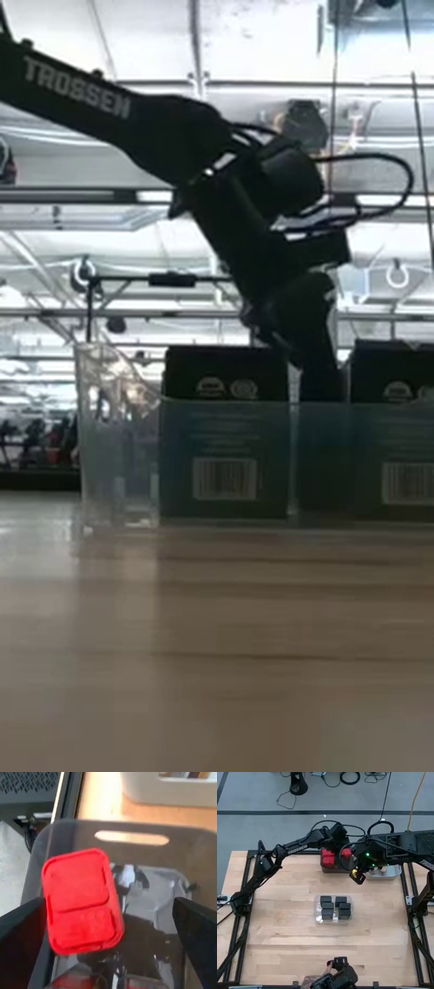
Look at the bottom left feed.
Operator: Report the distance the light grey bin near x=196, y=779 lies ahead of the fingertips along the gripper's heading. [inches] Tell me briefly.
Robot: About 4.2 in.
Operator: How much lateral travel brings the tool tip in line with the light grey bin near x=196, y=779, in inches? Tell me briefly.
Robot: 3.2 in to the right or so.
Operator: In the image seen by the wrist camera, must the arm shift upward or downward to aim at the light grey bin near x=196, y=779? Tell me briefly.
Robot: Needs to go up.
